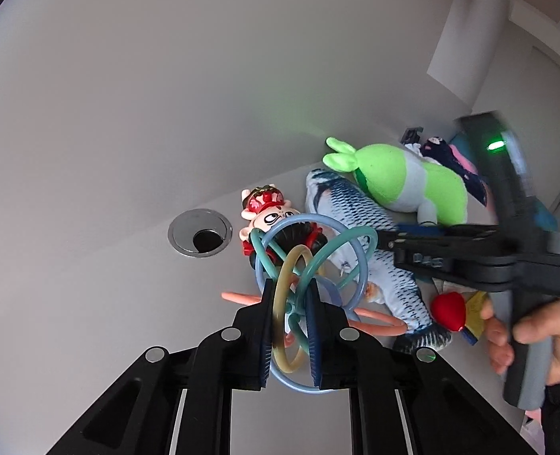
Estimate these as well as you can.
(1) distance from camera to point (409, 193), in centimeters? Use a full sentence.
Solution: From where the picture was taken, point (409, 193) is about 29.0 centimeters away.
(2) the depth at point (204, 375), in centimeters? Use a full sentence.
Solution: Point (204, 375) is at a depth of 5.6 centimeters.
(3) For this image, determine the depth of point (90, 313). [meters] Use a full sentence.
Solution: The camera is separated from point (90, 313) by 0.156 meters.
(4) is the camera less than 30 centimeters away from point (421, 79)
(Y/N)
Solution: N
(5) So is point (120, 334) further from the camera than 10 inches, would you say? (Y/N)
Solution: N
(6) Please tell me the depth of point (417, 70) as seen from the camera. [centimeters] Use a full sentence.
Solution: Looking through the camera, point (417, 70) is about 38.6 centimeters away.
